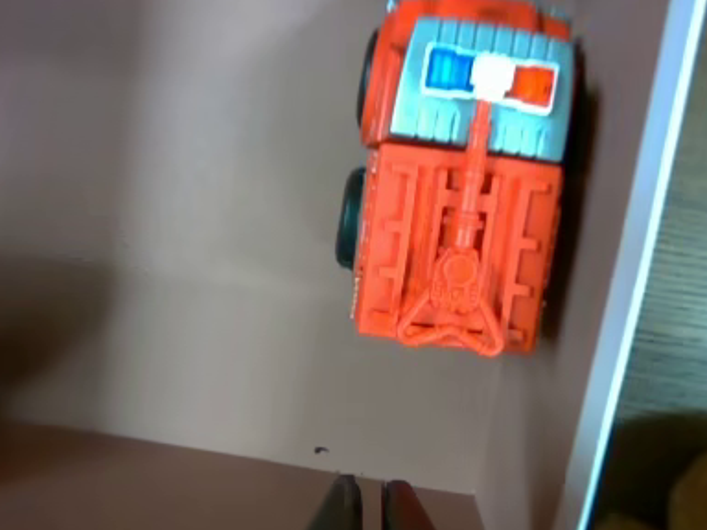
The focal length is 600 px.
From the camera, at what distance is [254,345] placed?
21.8cm

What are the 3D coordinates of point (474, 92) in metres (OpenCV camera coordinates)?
(0.028, -0.039, 0.137)

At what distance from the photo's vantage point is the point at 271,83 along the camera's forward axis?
0.685 feet

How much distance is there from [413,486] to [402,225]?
120 millimetres

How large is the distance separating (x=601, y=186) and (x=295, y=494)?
0.452 ft

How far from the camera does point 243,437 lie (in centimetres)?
22.1

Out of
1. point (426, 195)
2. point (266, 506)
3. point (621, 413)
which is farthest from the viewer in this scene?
point (621, 413)

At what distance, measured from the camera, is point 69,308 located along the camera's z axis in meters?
0.220

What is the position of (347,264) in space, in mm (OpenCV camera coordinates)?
(-2, 0, 192)

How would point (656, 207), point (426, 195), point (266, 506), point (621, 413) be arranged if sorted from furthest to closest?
point (621, 413) > point (266, 506) > point (426, 195) > point (656, 207)

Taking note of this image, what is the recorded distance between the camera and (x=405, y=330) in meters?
0.145

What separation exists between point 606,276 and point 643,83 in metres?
0.042

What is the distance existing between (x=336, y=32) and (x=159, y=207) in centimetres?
8.6

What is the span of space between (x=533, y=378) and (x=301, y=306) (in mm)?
86

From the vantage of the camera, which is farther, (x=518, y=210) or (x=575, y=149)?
(x=575, y=149)

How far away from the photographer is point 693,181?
20.4 centimetres

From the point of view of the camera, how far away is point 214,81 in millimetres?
210

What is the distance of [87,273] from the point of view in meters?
0.218

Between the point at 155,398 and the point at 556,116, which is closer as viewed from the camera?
the point at 556,116

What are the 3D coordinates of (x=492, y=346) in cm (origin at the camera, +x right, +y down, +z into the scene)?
(3.4, 2.0, 14.3)

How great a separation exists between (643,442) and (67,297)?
0.217 metres

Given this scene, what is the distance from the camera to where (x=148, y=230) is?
0.708ft

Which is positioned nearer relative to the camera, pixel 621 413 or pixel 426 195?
pixel 426 195
